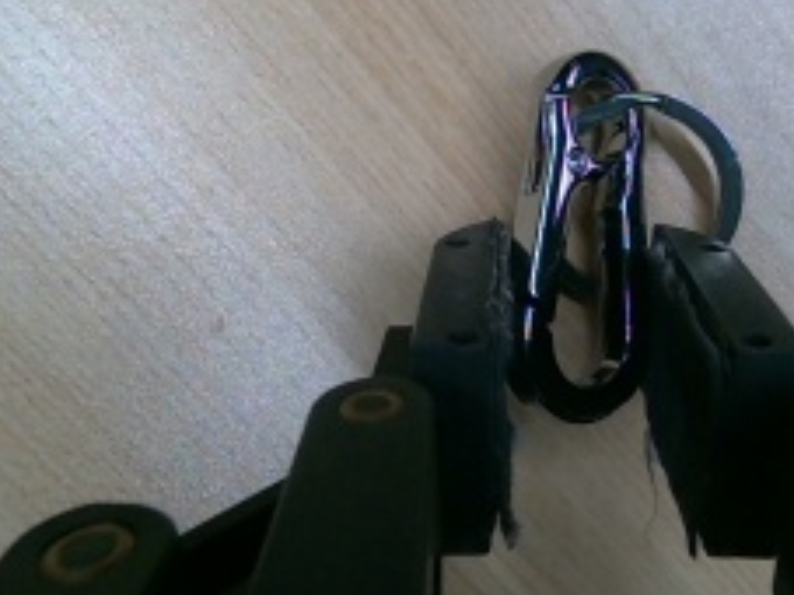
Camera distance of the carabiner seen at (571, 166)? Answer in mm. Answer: Around 90 millimetres.
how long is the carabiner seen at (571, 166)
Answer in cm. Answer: I'd say 5.0 centimetres.
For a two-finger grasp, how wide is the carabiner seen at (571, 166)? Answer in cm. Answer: Close to 1.5 centimetres.
